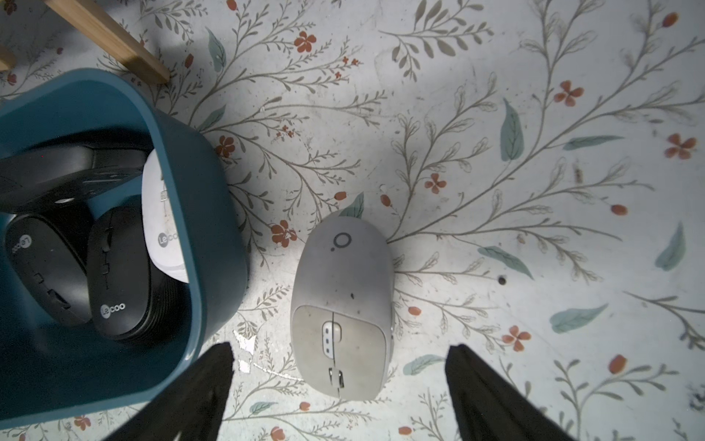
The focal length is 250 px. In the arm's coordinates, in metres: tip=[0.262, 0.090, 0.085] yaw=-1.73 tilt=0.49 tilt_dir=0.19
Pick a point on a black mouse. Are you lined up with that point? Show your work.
Black mouse: at (138, 300)
Where the gripper would land: (357, 317)
Error right in the image ≈ -0.150 m
Error up in the image ≈ -0.004 m
Image right, in the arm's axes = (cos(yaw), sin(yaw)) = (cos(-1.73), sin(-1.73)) = (-0.159, -0.987)
Image up, in the arm's axes = (-sin(yaw), cos(yaw)) = (0.987, -0.159)
Move = error right × image right + error up × image up = -0.150 × (-0.159, -0.987) + (-0.004) × (0.987, -0.159) = (0.020, 0.149) m
Goal = tip + move = (0.262, 0.090) + (0.020, 0.149) = (0.282, 0.239) m
Length of the move = √(0.020² + 0.149²) = 0.150 m
Lined up (within 0.02 m)? 0.150 ≥ 0.02, so no
